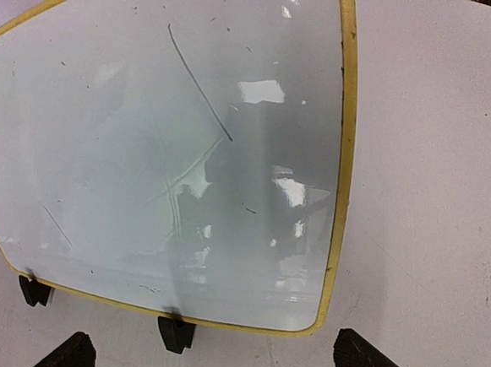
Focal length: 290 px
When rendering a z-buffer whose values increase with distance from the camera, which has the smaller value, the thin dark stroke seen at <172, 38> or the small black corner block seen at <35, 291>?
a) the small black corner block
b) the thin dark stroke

b

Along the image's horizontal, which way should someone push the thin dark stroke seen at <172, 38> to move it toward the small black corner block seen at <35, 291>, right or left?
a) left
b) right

a

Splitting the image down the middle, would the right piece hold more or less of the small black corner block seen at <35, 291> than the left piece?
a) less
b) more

a

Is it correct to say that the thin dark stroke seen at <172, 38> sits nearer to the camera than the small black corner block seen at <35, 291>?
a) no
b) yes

b

